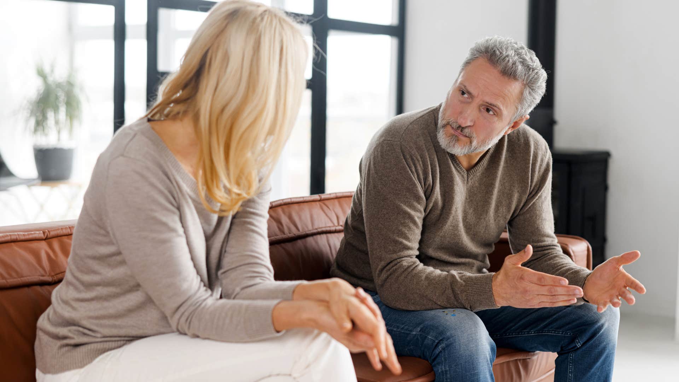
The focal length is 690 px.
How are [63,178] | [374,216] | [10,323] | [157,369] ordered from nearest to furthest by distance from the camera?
[157,369] → [10,323] → [374,216] → [63,178]

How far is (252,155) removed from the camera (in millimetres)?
1361

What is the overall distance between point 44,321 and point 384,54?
3.30 metres

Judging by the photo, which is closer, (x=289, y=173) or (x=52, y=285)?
(x=52, y=285)

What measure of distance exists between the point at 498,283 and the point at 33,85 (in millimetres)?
1993

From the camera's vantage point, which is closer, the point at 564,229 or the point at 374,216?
the point at 374,216

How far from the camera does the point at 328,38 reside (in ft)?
12.9

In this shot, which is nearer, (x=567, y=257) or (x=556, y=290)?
(x=556, y=290)

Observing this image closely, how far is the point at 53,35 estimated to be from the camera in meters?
2.75

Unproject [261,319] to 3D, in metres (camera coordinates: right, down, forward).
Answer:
(-0.14, 0.23, 1.24)

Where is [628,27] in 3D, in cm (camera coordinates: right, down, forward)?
(164, -93, 392)

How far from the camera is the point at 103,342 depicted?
1312mm

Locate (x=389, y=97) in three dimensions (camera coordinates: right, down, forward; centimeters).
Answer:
(33, -60, 446)

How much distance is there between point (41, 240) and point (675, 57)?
3.37 metres

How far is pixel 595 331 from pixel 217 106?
124 centimetres

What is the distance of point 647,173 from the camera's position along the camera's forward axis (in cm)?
389

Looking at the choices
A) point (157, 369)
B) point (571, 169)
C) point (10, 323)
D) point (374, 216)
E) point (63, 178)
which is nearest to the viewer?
point (157, 369)

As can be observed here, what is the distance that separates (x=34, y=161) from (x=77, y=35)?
0.54 meters

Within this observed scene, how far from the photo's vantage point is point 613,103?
4.01 meters

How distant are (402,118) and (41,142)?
160 cm

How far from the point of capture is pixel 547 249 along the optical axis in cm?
214

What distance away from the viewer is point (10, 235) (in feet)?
5.36

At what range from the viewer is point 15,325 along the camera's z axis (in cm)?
154
